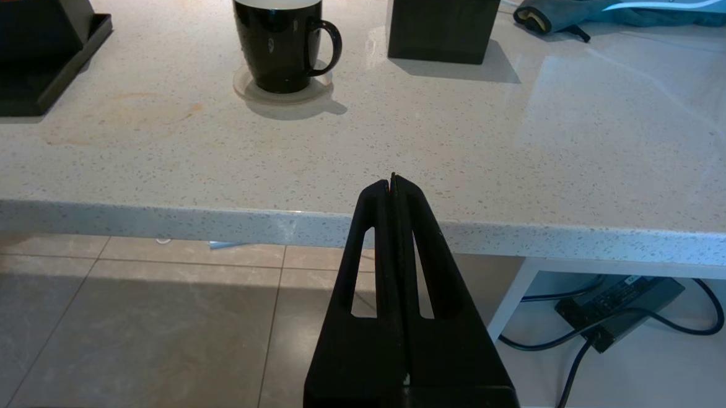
How far off is point (197,223) from whoever took this picture?
Answer:
Approx. 28.4 cm.
Give me the range from the camera to the cup at (281,34).
Answer:
Approx. 37.0 cm.
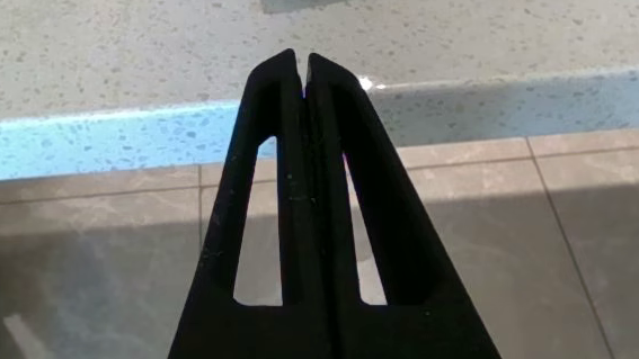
How far off is point (389,27) from whoever took this picture?
Answer:
Approx. 33.3 cm.
Give me the range from the camera to point (617,236).
Answer:
Approx. 126.1 cm.
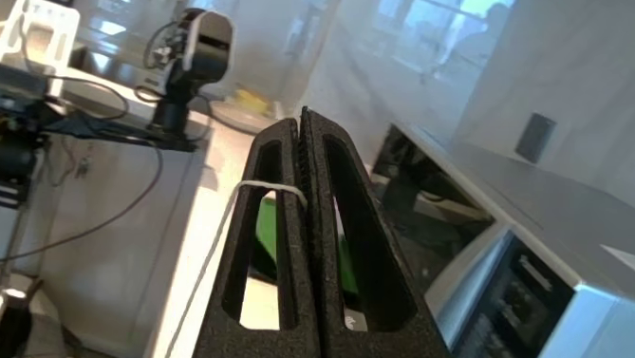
How far off is point (9,345) from whoever took this picture?
Answer:
Approx. 137.1 cm.
Give me the range from the camera to point (536,88).
Answer:
Approx. 128.7 cm.
